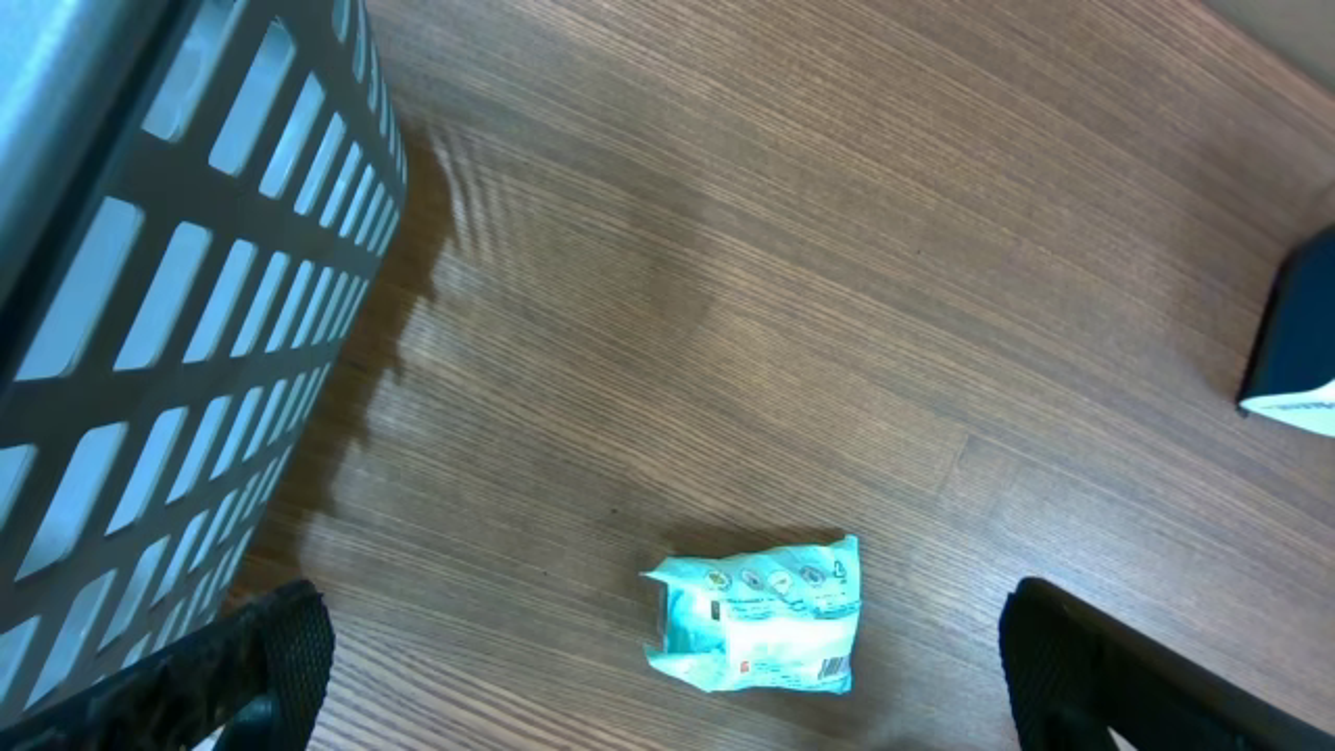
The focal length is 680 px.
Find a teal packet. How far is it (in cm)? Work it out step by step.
Position in the image: (762, 608)
Edges: (662, 624), (858, 614)
Span in the image = sqrt((858 - 662)^2 + (624 - 614)^2) = 196 px
Physical span ≈ 9.7 cm
Depth = focal length * physical span / span in the image = 680 * 9.7 / 196 = 33.7 cm
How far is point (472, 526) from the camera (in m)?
0.330
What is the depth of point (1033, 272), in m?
0.373
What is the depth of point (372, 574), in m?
0.323
